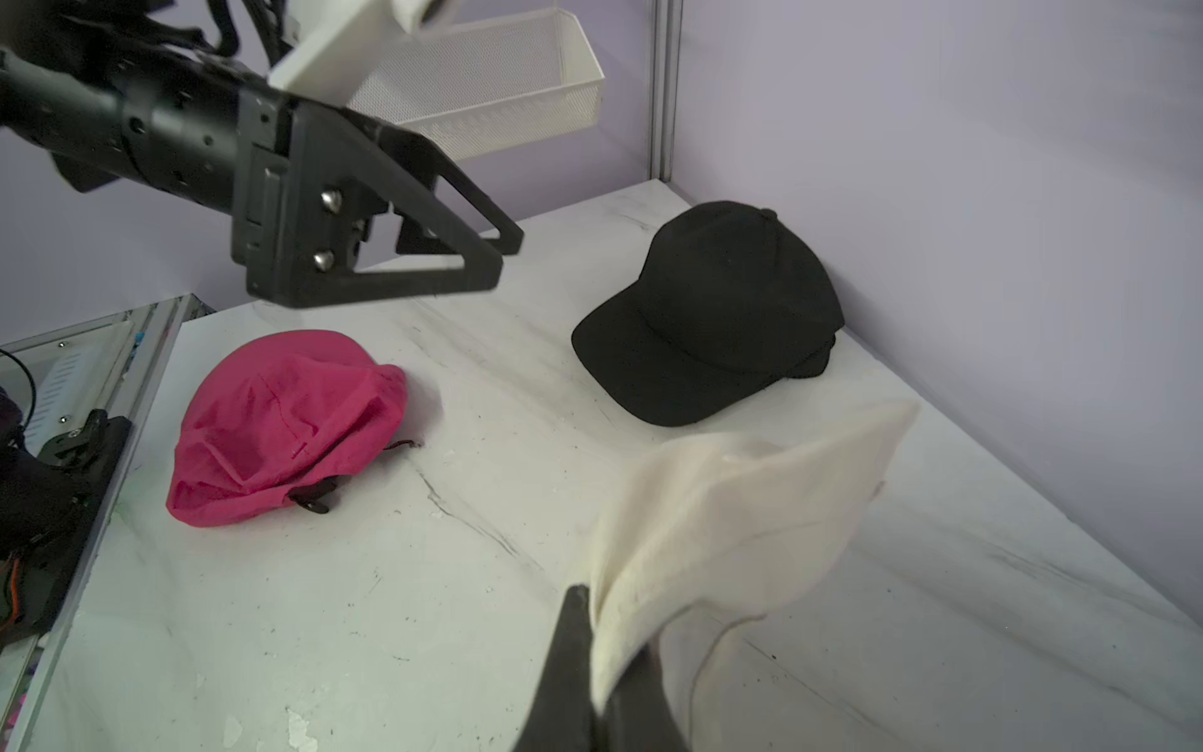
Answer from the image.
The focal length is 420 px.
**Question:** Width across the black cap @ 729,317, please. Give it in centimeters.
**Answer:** Approximately 20.3 centimeters

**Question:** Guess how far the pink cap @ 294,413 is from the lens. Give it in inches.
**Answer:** Approximately 15.8 inches

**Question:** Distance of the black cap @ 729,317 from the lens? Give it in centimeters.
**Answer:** Approximately 36.0 centimeters

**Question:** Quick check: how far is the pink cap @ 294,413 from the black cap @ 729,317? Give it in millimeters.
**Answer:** Approximately 409 millimeters

